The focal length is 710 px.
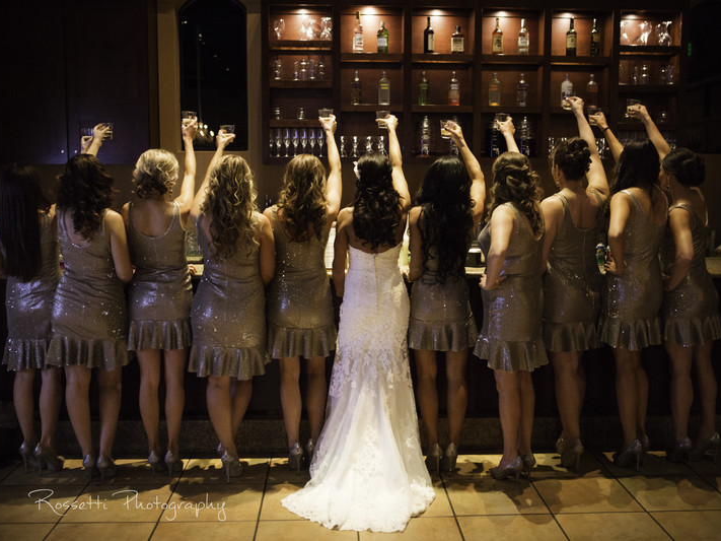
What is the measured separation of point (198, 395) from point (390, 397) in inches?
48.1

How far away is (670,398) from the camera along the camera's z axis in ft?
12.7

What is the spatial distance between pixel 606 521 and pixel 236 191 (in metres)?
2.28

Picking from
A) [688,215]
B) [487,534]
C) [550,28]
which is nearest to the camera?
[487,534]

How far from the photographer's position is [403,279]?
11.9ft

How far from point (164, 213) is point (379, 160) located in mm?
1097

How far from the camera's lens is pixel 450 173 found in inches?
132

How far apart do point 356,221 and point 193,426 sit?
1588mm

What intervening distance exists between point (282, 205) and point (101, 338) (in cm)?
113

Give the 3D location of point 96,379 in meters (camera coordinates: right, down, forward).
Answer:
(-1.48, 0.61, 4.02)

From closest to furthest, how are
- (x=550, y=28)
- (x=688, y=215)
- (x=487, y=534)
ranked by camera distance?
(x=487, y=534), (x=688, y=215), (x=550, y=28)

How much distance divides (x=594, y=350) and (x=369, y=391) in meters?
1.45

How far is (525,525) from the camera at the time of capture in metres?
3.15

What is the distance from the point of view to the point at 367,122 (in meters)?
5.18

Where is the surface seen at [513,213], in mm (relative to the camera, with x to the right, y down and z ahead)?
(727, -270, 3359)

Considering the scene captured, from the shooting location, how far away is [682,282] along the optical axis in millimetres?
3745

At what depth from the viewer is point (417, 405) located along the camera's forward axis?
13.3 ft

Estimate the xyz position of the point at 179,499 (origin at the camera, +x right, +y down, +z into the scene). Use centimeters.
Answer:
(-87, 110, 342)

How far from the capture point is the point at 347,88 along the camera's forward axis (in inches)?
205

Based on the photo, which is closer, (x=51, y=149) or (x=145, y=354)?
(x=145, y=354)

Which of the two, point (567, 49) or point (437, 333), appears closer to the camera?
point (437, 333)

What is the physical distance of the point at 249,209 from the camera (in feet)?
11.2

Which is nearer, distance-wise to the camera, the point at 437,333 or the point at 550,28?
the point at 437,333
